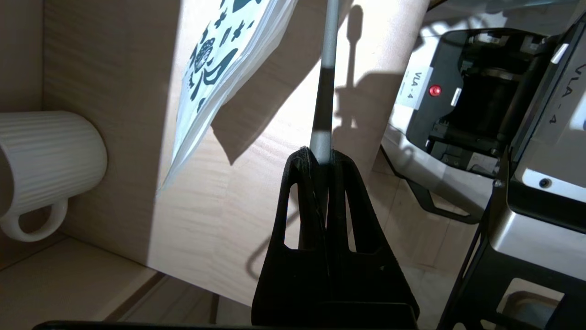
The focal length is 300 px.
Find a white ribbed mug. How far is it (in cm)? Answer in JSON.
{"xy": [53, 158], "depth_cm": 25.7}
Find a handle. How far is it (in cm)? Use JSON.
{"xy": [23, 236], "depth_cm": 27.5}
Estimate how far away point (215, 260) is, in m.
0.322
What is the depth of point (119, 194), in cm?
32.7
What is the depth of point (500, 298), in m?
0.358
